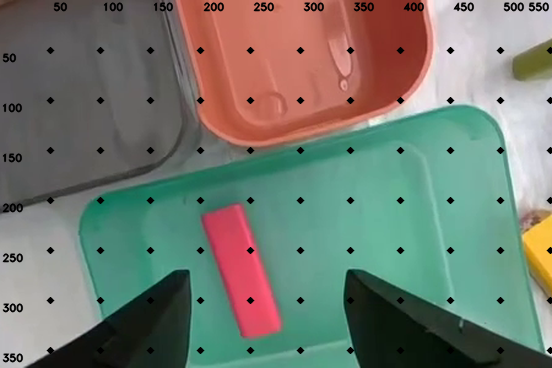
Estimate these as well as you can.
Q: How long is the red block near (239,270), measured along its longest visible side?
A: 7.9 cm
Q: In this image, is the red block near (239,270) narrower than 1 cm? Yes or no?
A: No
